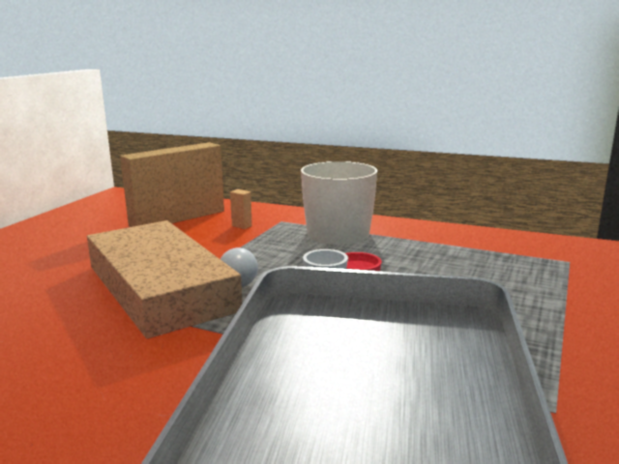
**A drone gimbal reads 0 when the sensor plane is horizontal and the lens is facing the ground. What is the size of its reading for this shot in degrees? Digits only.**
71

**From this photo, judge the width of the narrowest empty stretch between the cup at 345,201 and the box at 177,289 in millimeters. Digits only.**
167

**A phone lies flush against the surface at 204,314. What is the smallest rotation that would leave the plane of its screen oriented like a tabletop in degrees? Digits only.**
90

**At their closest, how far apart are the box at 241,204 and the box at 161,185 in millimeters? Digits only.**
64

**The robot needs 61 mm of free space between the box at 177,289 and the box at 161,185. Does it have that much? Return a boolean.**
True

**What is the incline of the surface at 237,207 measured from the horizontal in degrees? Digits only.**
90

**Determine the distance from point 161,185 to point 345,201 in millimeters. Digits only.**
270

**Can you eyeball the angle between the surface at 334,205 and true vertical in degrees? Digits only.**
4

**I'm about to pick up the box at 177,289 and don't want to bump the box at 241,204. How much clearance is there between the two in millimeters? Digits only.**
116

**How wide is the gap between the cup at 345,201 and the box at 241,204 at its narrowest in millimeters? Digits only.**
78

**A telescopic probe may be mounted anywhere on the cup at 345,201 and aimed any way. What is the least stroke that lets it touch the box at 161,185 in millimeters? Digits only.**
152

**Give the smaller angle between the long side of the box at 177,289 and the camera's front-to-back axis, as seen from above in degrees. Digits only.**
33

